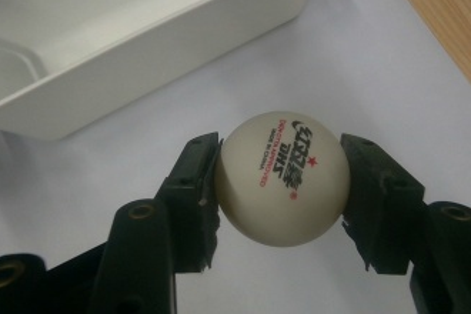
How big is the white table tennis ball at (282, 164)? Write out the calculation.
Physical size ~ 3.9 cm
Endpoints: (282, 112), (282, 246)
Size in the image = 246 - 112 = 134 px
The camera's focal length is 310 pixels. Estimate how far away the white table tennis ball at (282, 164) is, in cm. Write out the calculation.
Depth = focal length * physical size / size in the image = 310 * 3.9 / 134 = 9.0 cm
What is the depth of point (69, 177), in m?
0.262
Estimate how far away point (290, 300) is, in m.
0.251
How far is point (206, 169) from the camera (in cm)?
8.7
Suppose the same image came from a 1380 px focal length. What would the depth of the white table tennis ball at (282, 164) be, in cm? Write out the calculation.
Depth = focal length * physical size / size in the image = 1380 * 3.9 / 134 = 40.2 cm
